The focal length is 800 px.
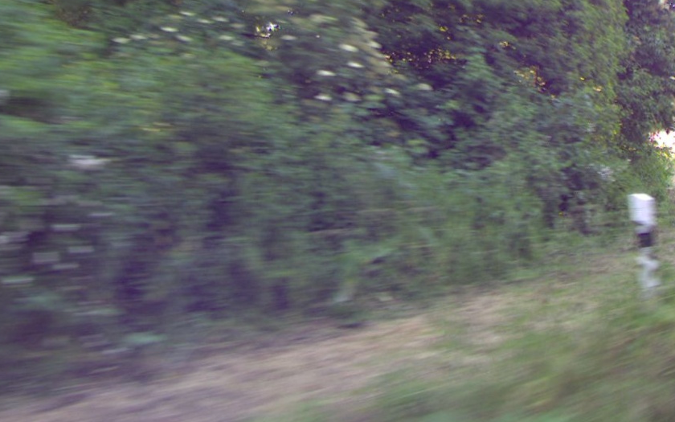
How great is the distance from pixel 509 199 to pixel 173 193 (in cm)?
449

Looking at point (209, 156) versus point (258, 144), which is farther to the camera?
point (258, 144)

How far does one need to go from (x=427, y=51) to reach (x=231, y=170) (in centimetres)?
553

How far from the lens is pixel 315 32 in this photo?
9782 mm

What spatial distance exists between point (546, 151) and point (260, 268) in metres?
6.21

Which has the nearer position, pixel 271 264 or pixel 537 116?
pixel 271 264

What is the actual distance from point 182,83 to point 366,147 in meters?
3.30

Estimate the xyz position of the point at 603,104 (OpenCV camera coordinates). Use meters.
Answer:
(5.23, -2.00, 15.30)

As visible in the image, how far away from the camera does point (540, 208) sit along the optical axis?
11.1 metres

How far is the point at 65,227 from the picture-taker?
625 cm

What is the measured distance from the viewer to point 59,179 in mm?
6220

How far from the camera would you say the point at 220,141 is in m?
7.66

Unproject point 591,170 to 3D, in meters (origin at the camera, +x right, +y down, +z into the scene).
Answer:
(4.06, -0.61, 12.50)

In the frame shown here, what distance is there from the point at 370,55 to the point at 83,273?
5486mm

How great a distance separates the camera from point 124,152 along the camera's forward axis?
25.8ft

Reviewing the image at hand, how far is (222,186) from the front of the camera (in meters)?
7.81

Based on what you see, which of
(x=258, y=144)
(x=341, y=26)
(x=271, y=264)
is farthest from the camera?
(x=341, y=26)

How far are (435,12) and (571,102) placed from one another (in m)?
2.48

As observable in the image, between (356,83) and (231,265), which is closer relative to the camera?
(231,265)

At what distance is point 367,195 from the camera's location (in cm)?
868

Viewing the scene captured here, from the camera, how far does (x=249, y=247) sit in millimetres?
7121

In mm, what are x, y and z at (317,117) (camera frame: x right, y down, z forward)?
(-212, -1022, 9016)

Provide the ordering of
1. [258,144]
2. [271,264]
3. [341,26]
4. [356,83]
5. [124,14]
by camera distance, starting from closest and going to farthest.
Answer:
[271,264]
[258,144]
[341,26]
[356,83]
[124,14]
